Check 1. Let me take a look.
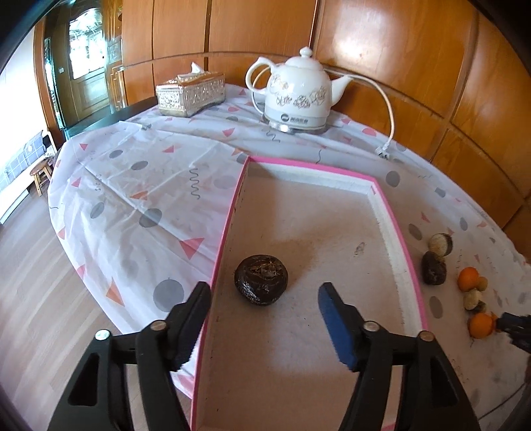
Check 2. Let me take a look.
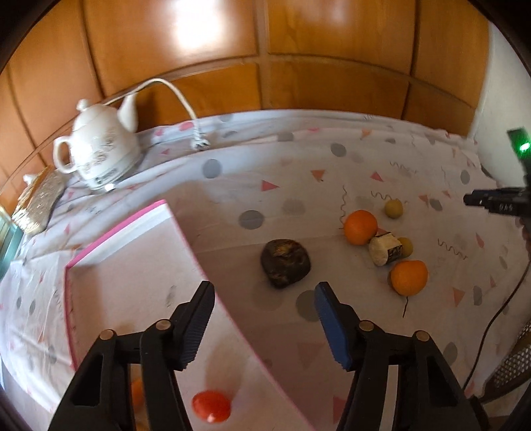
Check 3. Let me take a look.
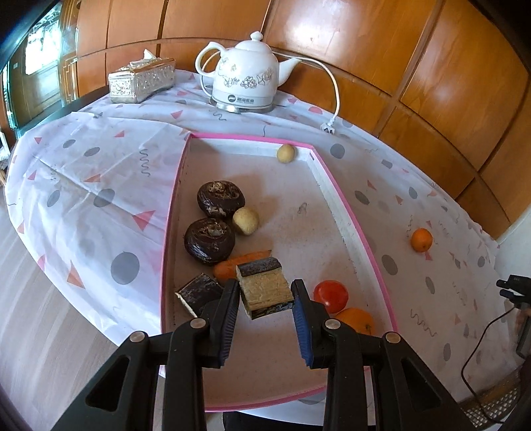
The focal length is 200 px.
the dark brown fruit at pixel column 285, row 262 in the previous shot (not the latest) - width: 44 millimetres
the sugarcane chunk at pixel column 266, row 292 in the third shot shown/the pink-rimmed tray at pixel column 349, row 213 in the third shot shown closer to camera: the sugarcane chunk
